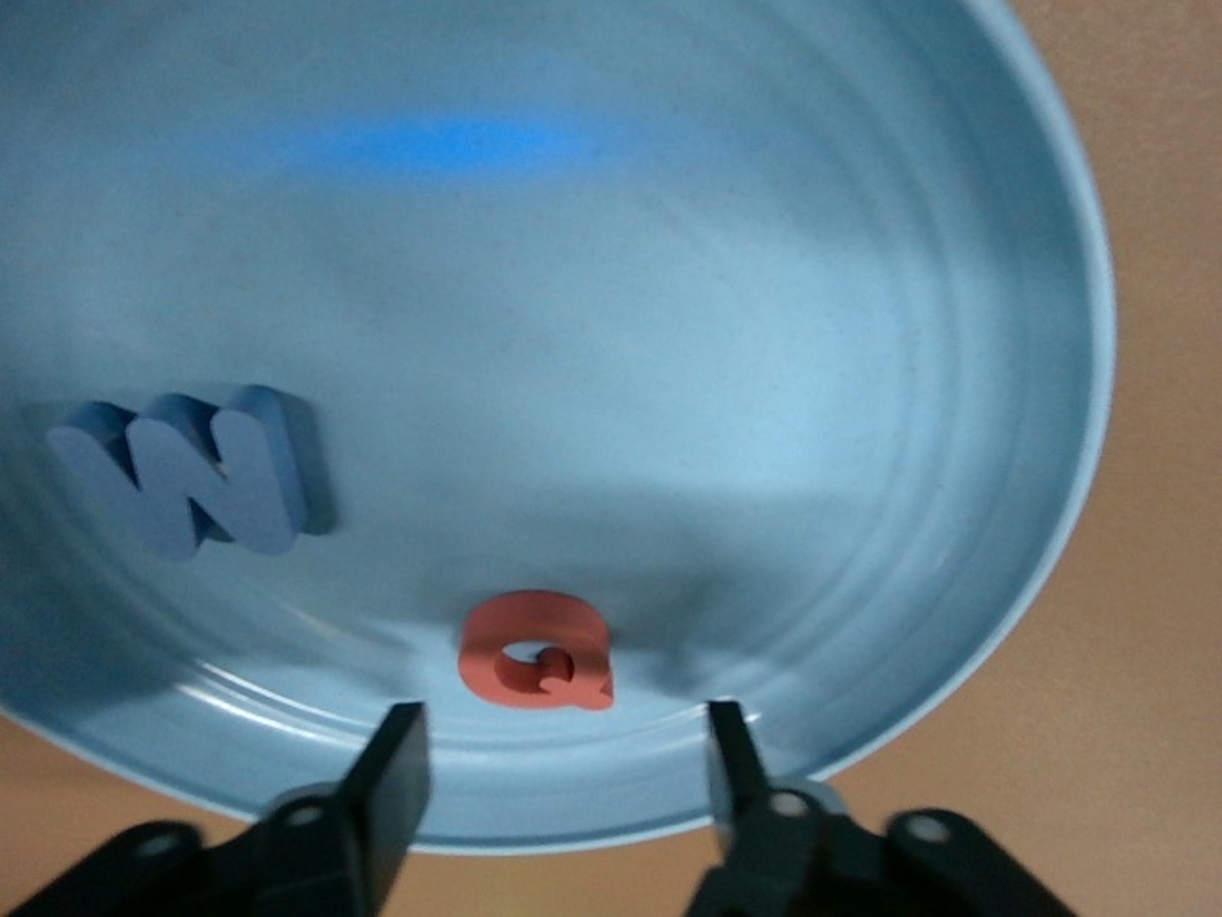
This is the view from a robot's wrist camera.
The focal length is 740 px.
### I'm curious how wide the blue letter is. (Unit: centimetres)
Approx. 3.6 cm

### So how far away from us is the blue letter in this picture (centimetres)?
Approx. 12.4 cm

